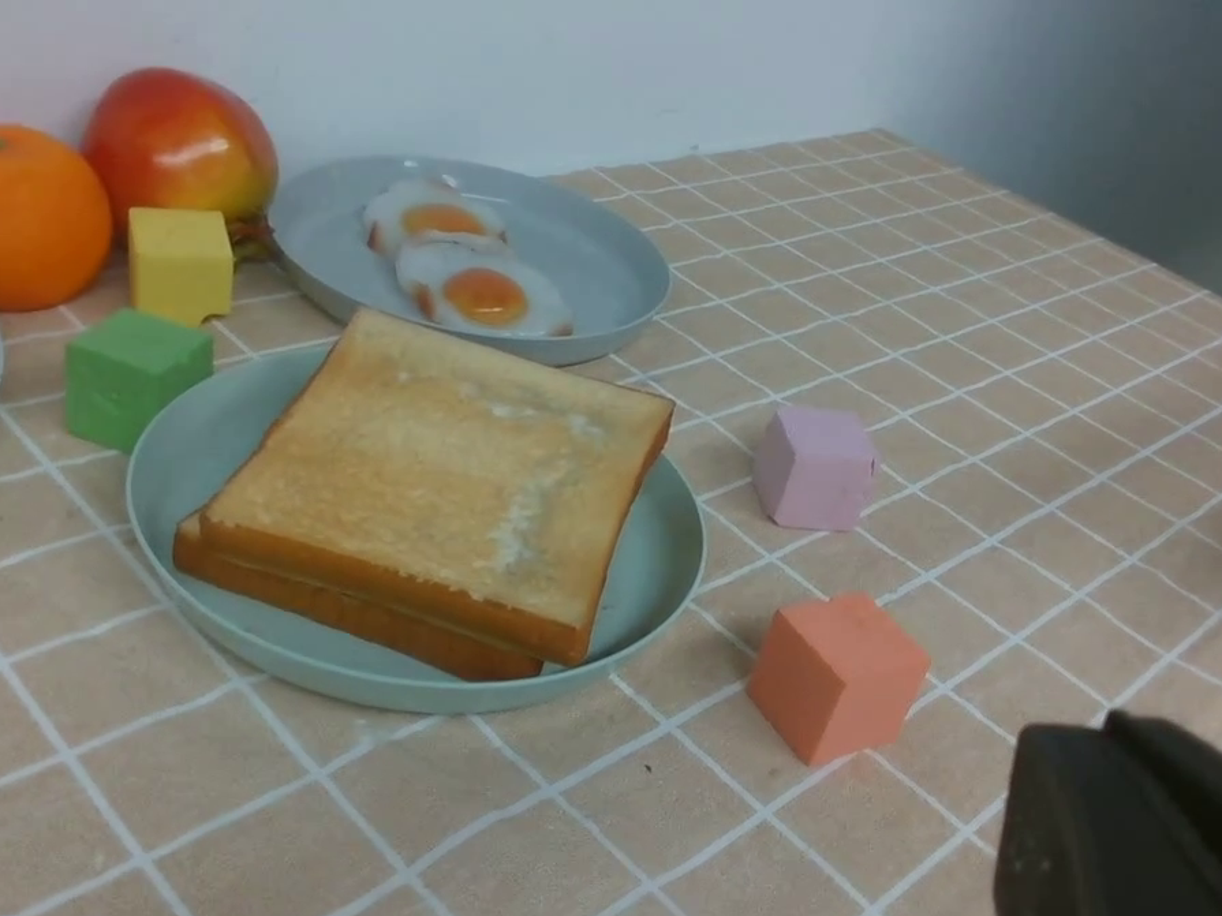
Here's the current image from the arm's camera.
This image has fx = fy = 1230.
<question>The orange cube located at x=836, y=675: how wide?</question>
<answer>0.054 meters</answer>
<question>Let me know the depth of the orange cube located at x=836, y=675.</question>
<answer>0.346 meters</answer>
